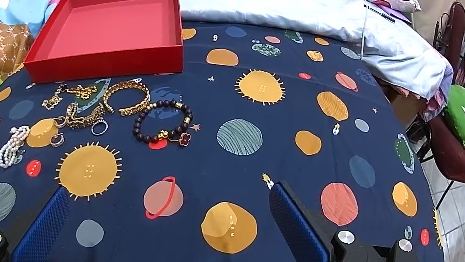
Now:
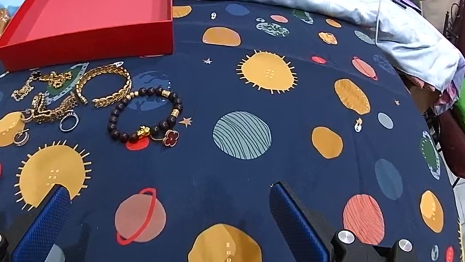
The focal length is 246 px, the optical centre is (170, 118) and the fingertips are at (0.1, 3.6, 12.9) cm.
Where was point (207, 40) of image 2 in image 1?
[210, 60]
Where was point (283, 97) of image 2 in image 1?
[272, 108]
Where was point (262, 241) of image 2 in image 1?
[256, 214]
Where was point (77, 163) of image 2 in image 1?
[109, 159]
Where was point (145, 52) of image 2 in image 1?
[158, 70]
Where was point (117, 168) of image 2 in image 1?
[143, 163]
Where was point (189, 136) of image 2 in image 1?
[199, 138]
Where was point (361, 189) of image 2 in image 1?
[336, 179]
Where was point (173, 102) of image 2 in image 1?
[185, 112]
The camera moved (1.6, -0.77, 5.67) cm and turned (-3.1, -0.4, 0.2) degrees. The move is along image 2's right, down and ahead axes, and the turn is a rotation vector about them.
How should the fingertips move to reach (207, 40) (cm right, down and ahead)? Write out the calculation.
Match in image 1: (210, 60)
Lens distortion: small
With the camera's turn undone = (210, 60) rotated by (3.1, 0.4, -0.2) degrees = (212, 46)
Shift in y = 46 - 40 = 6 px, too small to triangulate
Depth: about 30.0 cm
Right of the camera: about 4.7 cm
Down from the camera: about -9.9 cm
Offset = (right, down, depth) - fingertips = (4.7, -9.9, 30.0) - (0.1, 3.6, 12.9) = (4.6, -13.5, 17.1) cm
Is that point where the fingertips would close? no
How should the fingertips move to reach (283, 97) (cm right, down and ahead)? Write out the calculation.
Match in image 1: (272, 108)
Lens distortion: small
With the camera's turn undone = (272, 108) rotated by (3.1, 0.4, -0.2) degrees = (274, 94)
Shift in x = 274 - 283 = -9 px, too small to triangulate
Depth: about 22.5 cm
Right of the camera: about 11.1 cm
Down from the camera: about -2.0 cm
Offset = (right, down, depth) - fingertips = (11.1, -2.0, 22.5) - (0.1, 3.6, 12.9) = (11.0, -5.6, 9.6) cm
Is that point where the fingertips would close? no
